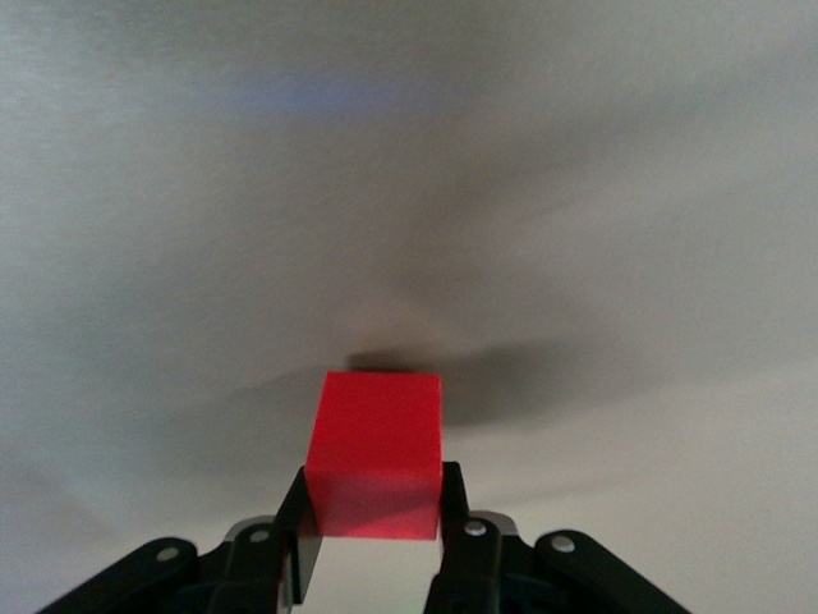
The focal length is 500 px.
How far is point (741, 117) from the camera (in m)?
0.11
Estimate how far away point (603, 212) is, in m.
0.13
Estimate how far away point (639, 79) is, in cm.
10.8
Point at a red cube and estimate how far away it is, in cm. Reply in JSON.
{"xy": [373, 472], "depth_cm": 12.8}
